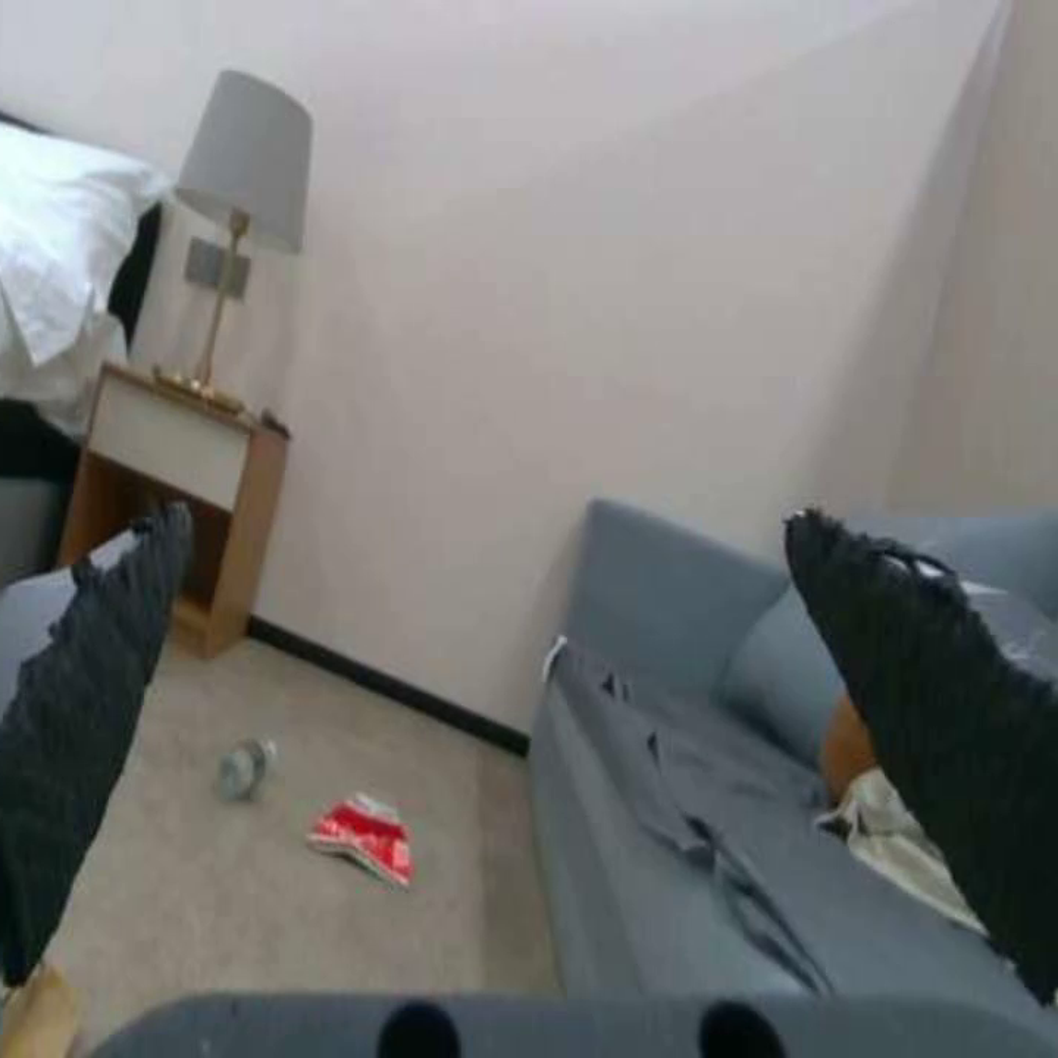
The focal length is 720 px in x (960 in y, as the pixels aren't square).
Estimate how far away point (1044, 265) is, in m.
1.565
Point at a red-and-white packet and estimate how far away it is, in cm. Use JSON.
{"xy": [365, 832], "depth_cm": 116.9}
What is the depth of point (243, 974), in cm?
82.5
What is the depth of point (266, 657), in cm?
192.8
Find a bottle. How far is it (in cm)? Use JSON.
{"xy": [247, 761], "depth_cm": 118.4}
